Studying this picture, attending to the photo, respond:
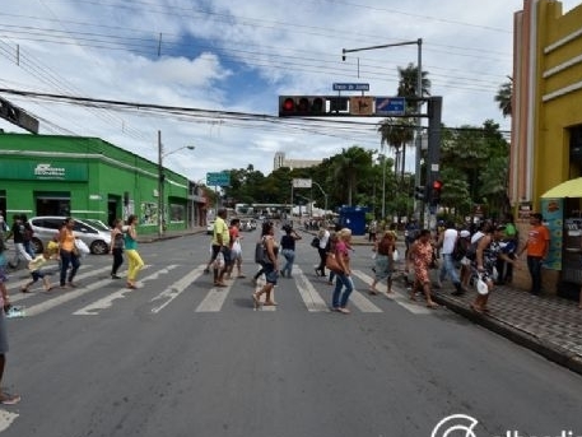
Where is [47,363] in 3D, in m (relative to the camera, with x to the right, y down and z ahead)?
(-2.67, 1.60, 5.37)

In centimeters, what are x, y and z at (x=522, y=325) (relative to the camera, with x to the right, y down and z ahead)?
(339, 158, 775)

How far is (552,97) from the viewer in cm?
1151

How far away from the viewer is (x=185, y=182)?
6066 cm

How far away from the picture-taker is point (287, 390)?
15.5 ft

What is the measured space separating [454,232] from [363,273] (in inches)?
218

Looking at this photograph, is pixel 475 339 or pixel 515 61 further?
pixel 515 61

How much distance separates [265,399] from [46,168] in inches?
1222

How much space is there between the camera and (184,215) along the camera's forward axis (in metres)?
60.1

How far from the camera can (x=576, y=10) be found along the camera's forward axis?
10833 millimetres

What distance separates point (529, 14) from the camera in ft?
39.6

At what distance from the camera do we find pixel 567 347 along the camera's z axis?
6.44m

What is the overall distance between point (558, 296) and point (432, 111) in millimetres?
8364

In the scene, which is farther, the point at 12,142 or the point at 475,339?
the point at 12,142

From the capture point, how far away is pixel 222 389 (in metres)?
4.69

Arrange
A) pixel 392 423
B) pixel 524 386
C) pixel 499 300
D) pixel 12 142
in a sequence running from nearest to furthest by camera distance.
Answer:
pixel 392 423, pixel 524 386, pixel 499 300, pixel 12 142

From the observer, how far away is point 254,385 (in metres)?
4.83

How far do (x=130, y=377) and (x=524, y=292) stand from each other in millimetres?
9144

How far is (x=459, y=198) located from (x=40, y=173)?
36.6m

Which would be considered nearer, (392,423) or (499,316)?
(392,423)

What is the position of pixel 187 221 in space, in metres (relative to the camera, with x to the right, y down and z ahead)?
(-12.98, 0.33, 62.98)

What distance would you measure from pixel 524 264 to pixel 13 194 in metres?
29.6

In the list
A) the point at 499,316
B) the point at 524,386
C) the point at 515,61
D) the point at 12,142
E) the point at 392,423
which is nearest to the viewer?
the point at 392,423
